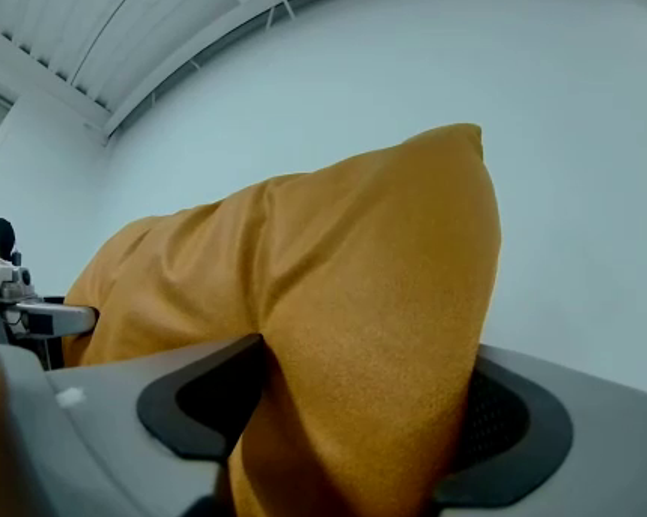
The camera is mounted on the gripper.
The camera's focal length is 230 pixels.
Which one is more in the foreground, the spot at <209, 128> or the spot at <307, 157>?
The spot at <307, 157>.
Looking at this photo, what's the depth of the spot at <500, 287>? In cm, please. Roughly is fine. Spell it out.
Twenty-nine centimetres.
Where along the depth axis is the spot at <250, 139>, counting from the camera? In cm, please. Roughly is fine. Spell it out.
Sixty-five centimetres.
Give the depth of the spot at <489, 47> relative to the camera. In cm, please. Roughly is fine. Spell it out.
Thirty-six centimetres.
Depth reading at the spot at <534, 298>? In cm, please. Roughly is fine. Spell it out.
Twenty-seven centimetres.
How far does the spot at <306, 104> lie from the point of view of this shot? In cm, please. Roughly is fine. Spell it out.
Fifty-eight centimetres.
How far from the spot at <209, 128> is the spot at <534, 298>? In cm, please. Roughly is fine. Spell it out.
One hundred thirteen centimetres.
